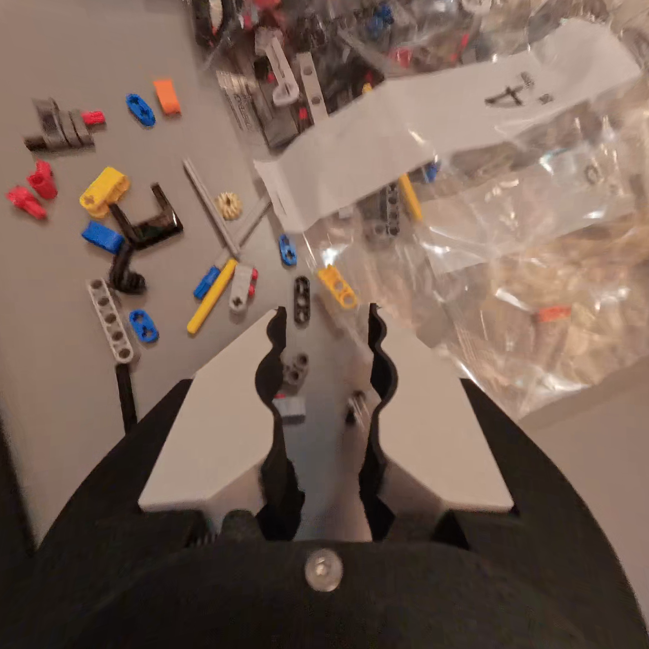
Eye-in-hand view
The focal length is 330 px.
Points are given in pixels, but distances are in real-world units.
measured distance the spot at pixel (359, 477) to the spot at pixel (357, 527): 2.1 cm.
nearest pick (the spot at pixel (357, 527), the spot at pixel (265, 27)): The spot at pixel (357, 527).
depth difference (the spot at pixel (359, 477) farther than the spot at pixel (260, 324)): 3.1 cm.
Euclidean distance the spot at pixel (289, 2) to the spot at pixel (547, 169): 16.0 cm.
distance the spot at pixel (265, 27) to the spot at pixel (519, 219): 16.8 cm.
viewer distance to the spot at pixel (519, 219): 17.3 cm.
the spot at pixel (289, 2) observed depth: 18.2 cm.
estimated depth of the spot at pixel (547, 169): 17.6 cm.
